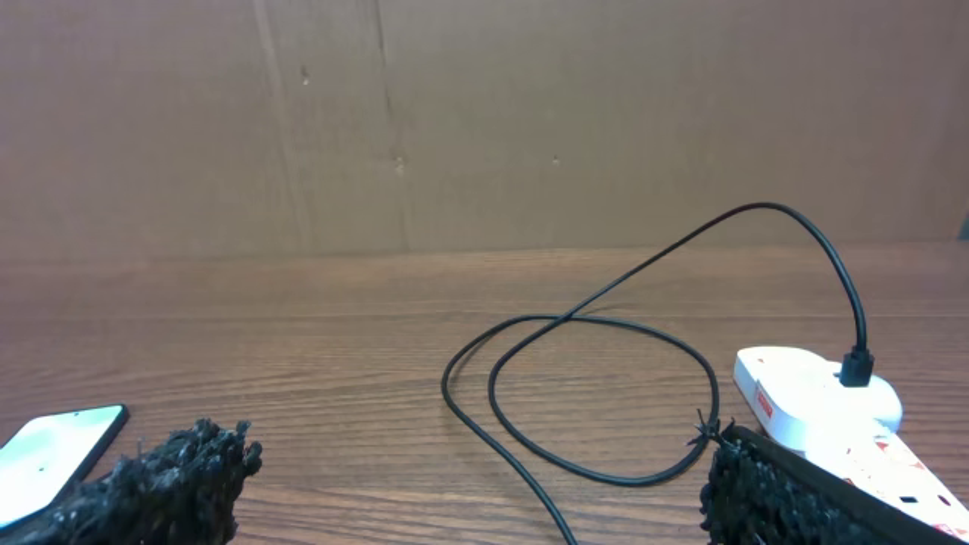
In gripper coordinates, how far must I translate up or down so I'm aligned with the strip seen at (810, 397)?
down: 12.3 cm
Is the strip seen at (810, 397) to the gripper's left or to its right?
right
